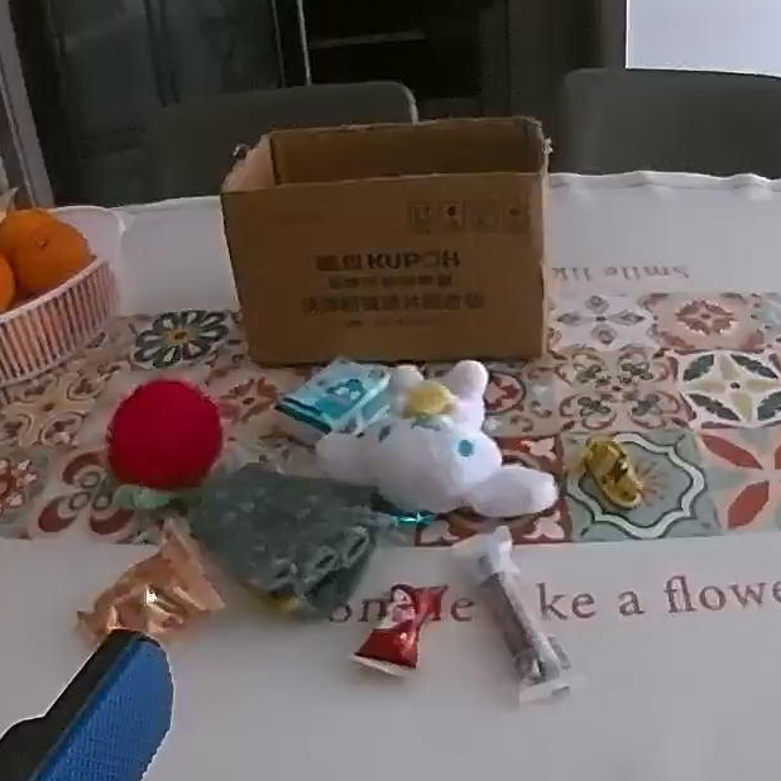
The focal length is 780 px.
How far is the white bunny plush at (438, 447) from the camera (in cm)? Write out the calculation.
True size ≈ 8.8 cm
Edge pixels: (432, 513), (446, 371)
Size in pixels = sqrt((446 - 432)^2 + (513 - 371)^2) = 143 px
Depth = focal length * true size / size in pixels = 780 * 8.8 / 143 = 48.0 cm
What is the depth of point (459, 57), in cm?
297.4
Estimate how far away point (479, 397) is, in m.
0.479
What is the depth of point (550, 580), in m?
0.428
